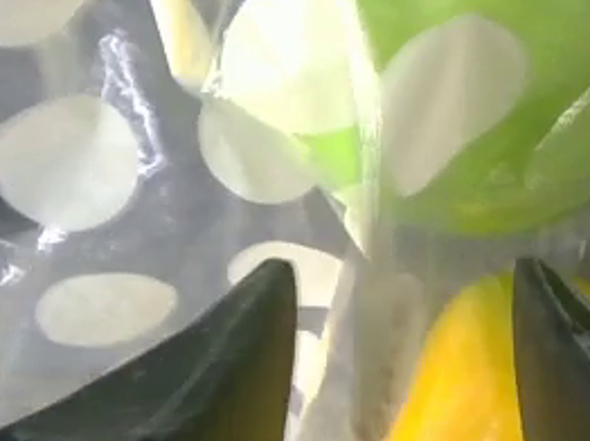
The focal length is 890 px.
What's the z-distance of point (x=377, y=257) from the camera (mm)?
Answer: The depth is 163 mm.
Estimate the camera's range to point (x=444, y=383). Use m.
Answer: 0.163 m or so.
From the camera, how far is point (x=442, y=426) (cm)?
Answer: 16.3 cm from the camera.
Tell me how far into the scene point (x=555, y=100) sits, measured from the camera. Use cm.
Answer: 15.2 cm, roughly.
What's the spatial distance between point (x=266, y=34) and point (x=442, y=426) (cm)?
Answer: The distance is about 8.0 cm.
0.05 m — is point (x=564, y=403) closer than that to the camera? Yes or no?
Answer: No
